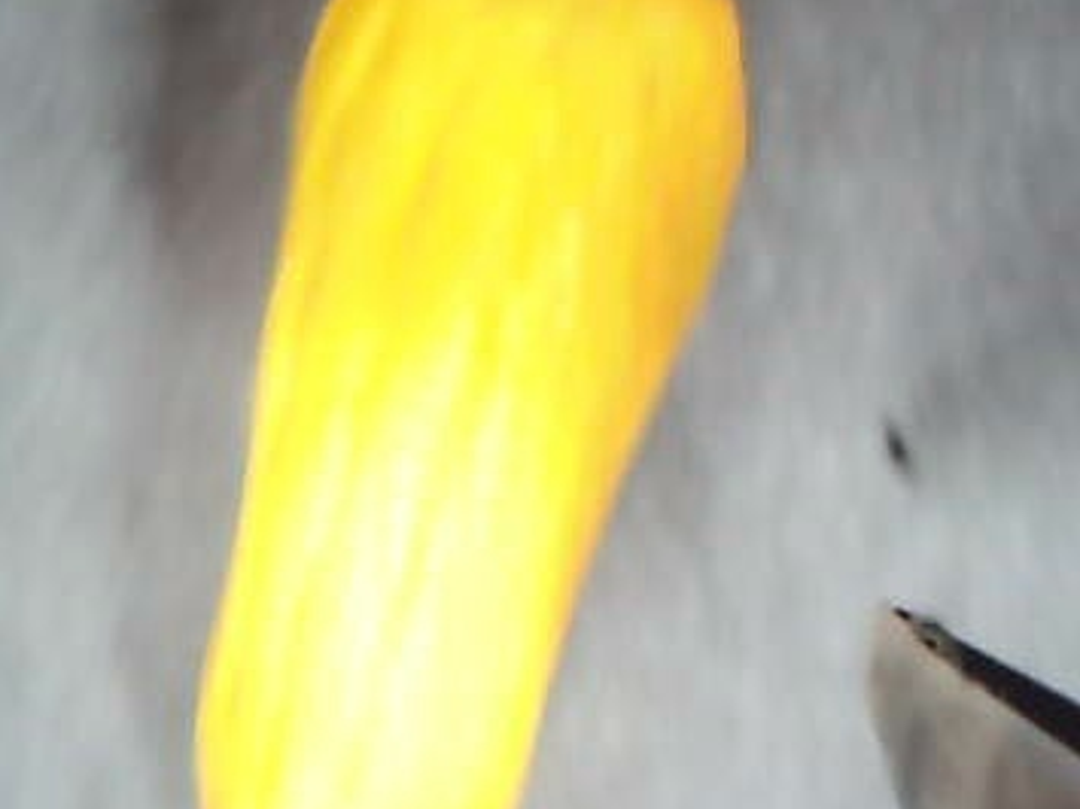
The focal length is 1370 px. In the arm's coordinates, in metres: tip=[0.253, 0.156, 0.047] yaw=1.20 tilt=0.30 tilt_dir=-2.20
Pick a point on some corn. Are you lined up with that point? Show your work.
Corn: at (463, 439)
Going straight down, the gripper lands at: (424, 637)
Error right in the image: about 0.004 m
Error up in the image: about 0.022 m
Image right, in the arm's axes = (cos(yaw), sin(yaw)) = (cos(1.20), sin(1.20)) = (0.362, 0.932)
Image up, in the arm's axes = (-sin(yaw), cos(yaw)) = (-0.932, 0.362)
Move = error right * image right + error up * image up = 0.004 * (0.362, 0.932) + 0.022 * (-0.932, 0.362) = (-0.019, 0.012) m
New position = tip + move = (0.253, 0.156) + (-0.019, 0.012) = (0.234, 0.168) m
Distance to move = sqrt((-0.019)^2 + 0.012^2) = 0.022 m
Lined up (within 0.02 m)? 0.022 >= 0.02, so no
